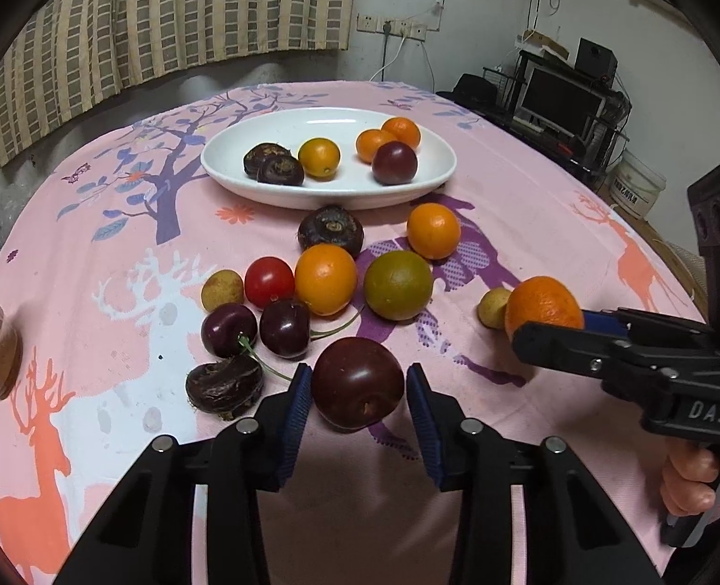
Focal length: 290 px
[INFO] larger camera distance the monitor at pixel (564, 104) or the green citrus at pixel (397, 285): the monitor
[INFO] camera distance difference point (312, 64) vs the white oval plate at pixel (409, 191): 65 cm
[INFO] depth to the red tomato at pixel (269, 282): 15 cm
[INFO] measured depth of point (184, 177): 25 cm
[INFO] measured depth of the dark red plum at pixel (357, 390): 10 cm
